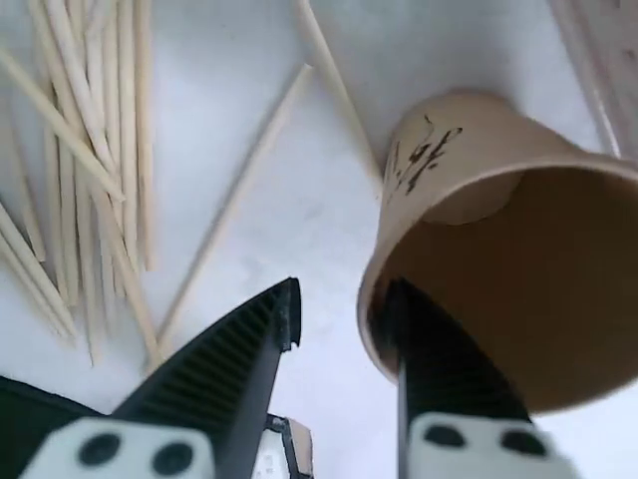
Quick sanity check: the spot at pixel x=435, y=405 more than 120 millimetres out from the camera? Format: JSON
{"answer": false}

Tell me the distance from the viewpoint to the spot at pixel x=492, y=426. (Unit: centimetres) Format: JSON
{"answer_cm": 7.8}

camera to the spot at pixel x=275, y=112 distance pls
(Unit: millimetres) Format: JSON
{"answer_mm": 167}

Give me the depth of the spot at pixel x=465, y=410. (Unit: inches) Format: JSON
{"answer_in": 3.3}

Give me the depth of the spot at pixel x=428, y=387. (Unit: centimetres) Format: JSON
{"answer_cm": 9.0}

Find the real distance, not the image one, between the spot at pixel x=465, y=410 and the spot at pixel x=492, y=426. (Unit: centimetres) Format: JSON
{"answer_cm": 0.7}

